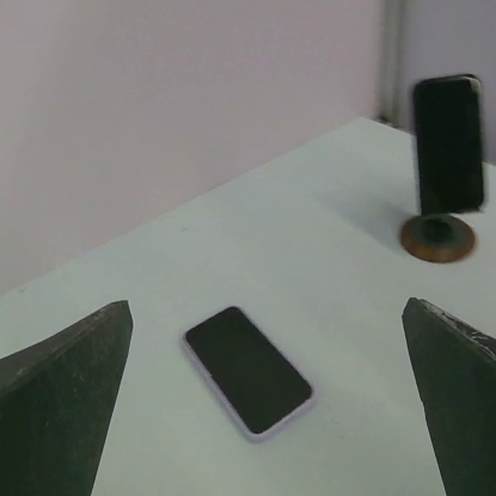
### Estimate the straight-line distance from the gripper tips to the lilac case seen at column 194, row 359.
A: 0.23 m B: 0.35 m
B

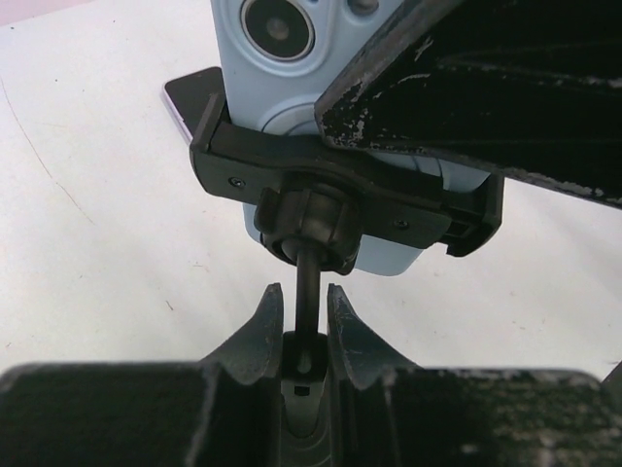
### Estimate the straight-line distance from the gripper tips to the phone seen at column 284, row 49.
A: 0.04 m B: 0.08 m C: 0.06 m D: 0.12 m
B

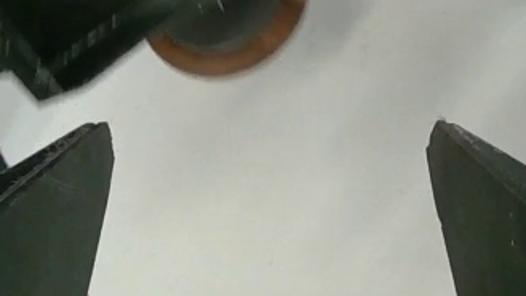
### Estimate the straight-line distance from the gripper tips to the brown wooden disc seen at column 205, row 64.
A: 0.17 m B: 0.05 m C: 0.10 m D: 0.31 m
A

